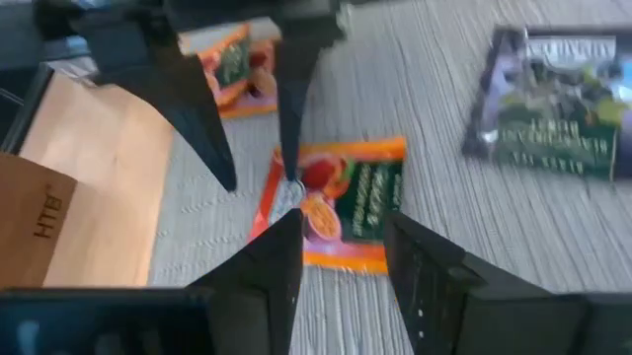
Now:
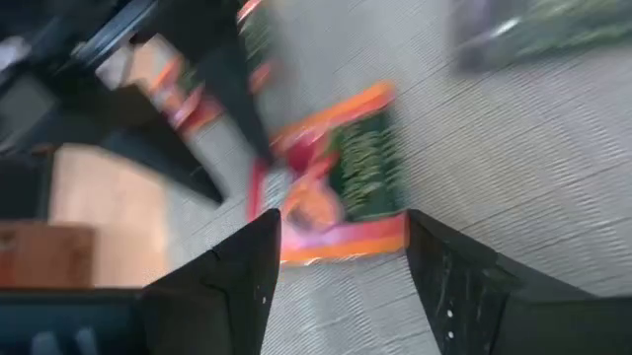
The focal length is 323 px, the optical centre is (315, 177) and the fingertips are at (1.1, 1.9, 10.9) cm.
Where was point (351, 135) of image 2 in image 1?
[365, 171]
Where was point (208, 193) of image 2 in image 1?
[223, 180]
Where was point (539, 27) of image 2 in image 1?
[530, 145]
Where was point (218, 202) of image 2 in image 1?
[226, 190]
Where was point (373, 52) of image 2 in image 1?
[402, 112]
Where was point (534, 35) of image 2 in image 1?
[524, 148]
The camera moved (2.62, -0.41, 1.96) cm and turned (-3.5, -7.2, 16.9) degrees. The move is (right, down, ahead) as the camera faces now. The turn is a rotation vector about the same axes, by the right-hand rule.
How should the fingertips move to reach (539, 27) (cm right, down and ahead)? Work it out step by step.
In image 1: (530, 145)
Lens distortion: small
Without the rotation = (530, 145) rotated by (3.5, 7.2, -16.9) degrees = (573, 46)
Shift in x = 573 - 539 = 34 px
Pixels from centre = 573 - 315 = 258 px
Depth = (focal length · move right - pixels from centre · move ahead) / shift = (323 · 2.62 - 258 · 1.96) / 34 = (846.26 - 505.68) / 34 = 340.58 / 34 = 10.0 cm
Right of the camera ≈ 7.1 cm
Down from the camera ≈ -4.7 cm
From the fingertips = (right, down, depth) - fingertips = (7.1, -4.7, 10.0) - (1.1, 1.9, 10.9) = (6.0, -6.6, -0.9) cm
Between the fingers? no
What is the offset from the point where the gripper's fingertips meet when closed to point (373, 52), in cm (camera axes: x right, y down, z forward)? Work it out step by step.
In image 1: (402, 112)
Lens distortion: small
Without the rotation = (402, 112) rotated by (3.5, 7.2, -16.9) degrees = (421, 58)
Shift in x = 421 - 373 = 48 px
Pixels from centre = 421 - 315 = 106 px
Depth = (focal length · move right - pixels from centre · move ahead) / shift = (323 · 2.62 - 106 · 1.96) / 48 = (846.26 - 207.76) / 48 = 638.5 / 48 = 13.3 cm
Right of the camera = (x - centre x) · depth / focal length = (373 - 315) · 13.3 / 323 = 2.4 cm
Down from the camera = (y - centre y) · depth / focal length = (52 - 177) · 13.3 / 323 = -5.1 cm
From the fingertips = (right, down, depth) - fingertips = (2.4, -5.1, 13.3) - (1.1, 1.9, 10.9) = (1.3, -7.0, 2.4) cm
Between the fingers? no
